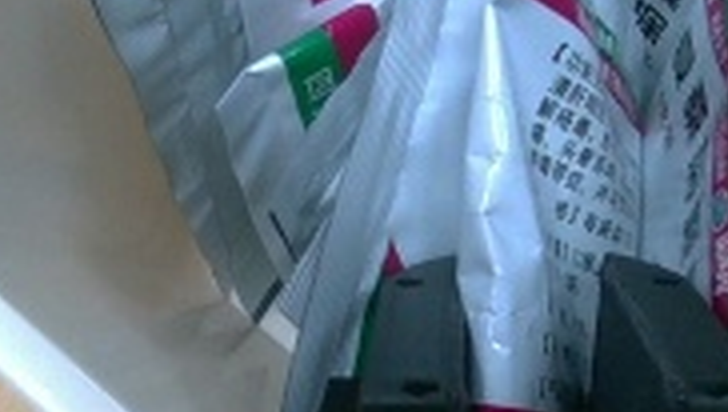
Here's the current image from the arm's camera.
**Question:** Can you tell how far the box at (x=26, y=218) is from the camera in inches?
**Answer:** 4 in

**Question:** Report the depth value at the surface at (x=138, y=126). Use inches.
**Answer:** 5 in

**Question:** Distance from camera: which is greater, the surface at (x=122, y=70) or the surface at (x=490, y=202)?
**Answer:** The surface at (x=122, y=70)

